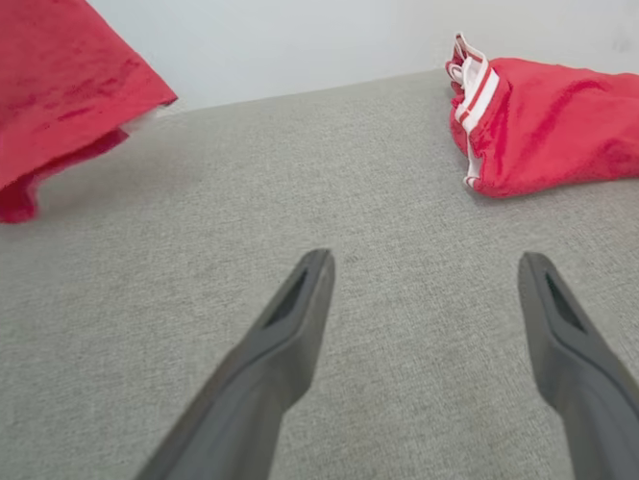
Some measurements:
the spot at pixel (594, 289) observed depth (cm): 21.2
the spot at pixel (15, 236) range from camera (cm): 31.7
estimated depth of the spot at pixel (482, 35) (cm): 65.9
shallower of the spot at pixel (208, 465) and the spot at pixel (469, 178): spot at pixel (208, 465)
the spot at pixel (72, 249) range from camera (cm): 29.4
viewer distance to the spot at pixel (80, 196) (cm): 34.6
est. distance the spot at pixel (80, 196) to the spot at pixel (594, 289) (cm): 31.9
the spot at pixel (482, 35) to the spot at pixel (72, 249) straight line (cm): 60.6
